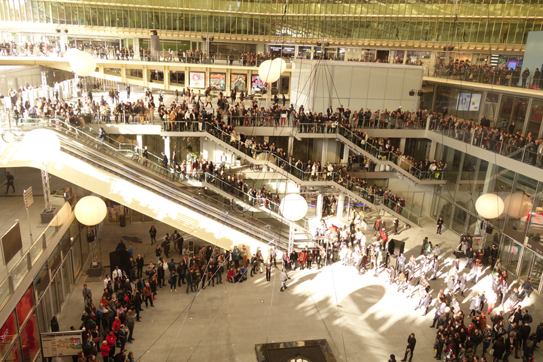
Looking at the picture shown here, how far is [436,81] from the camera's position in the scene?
26969 millimetres

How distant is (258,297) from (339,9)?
27.3m

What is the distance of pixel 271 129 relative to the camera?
23500mm

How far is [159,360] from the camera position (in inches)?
494

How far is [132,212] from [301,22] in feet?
72.1

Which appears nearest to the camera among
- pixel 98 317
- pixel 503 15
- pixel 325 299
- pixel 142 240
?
pixel 98 317

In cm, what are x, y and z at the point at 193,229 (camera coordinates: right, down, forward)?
(-329, 204, 1812)

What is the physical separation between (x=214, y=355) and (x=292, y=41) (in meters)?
28.5

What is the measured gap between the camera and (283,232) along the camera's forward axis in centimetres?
2027

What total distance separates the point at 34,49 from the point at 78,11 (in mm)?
8692

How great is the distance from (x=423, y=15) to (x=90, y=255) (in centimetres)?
3002

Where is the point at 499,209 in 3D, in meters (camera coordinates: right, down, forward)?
(6.85, 0.86, 12.88)

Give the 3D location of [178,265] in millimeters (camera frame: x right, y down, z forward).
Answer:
(-3726, 3384, 17219)

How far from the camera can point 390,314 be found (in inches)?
612

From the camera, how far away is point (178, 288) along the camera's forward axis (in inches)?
655

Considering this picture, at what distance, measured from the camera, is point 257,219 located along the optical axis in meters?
19.6

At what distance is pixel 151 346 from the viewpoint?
519 inches

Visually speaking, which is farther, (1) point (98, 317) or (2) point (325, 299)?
(2) point (325, 299)

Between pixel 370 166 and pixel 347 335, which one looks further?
pixel 370 166

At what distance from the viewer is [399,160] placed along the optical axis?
76.5ft

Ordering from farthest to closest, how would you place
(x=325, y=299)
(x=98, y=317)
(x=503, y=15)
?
(x=503, y=15) → (x=325, y=299) → (x=98, y=317)

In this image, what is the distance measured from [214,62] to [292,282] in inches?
698

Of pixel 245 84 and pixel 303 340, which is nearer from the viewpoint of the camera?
pixel 303 340
